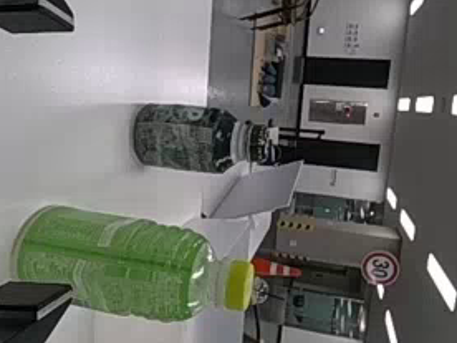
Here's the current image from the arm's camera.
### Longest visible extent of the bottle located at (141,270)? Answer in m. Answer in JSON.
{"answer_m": 0.155}

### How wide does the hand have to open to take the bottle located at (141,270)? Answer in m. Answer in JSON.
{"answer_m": 0.060}

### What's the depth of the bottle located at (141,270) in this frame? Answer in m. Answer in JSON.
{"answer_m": 0.213}

